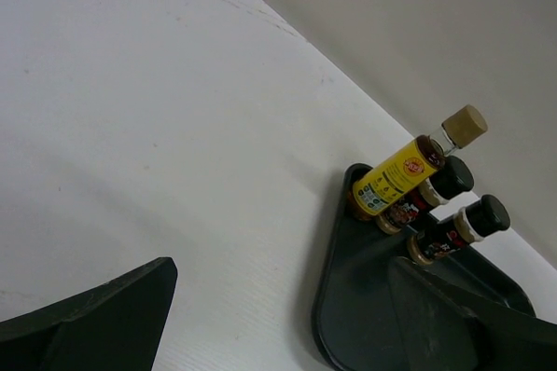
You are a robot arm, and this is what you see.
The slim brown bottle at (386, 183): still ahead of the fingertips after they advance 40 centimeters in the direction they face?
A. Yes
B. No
B
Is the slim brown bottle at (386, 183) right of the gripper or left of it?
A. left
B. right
B
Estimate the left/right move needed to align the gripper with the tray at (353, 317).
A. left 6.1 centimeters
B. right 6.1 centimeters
B
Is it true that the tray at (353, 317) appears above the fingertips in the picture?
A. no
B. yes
A
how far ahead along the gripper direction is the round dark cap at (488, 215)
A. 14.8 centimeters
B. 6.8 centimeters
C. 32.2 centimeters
A
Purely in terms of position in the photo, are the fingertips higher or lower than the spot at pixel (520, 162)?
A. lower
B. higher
A
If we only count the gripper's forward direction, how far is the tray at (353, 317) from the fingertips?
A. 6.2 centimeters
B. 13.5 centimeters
A
